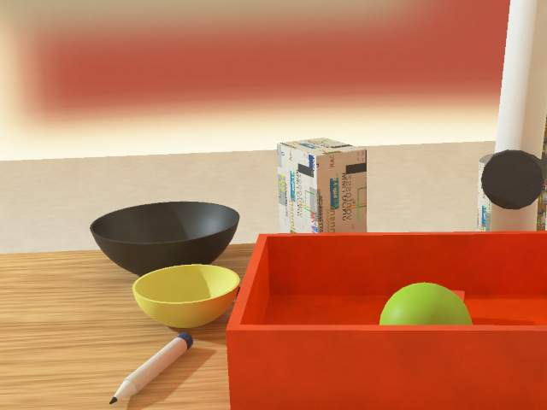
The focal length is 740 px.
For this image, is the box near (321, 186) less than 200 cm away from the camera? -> Yes
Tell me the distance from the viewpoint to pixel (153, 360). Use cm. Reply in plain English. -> Along the camera's viewing axis, pixel (153, 360) is 67.9 cm out.
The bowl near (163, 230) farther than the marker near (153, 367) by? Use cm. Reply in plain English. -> The distance from the camera to the bowl near (163, 230) exceeds that to the marker near (153, 367) by 36.3 cm.
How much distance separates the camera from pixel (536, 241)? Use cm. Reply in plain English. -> From the viewpoint of this photo, pixel (536, 241) is 81.3 cm away.
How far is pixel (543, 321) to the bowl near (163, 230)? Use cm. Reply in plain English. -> Measured point to point, pixel (543, 321) and the bowl near (163, 230) are 51.9 cm apart.
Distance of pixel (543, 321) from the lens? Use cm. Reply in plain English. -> The camera sees pixel (543, 321) at a depth of 76.0 cm.
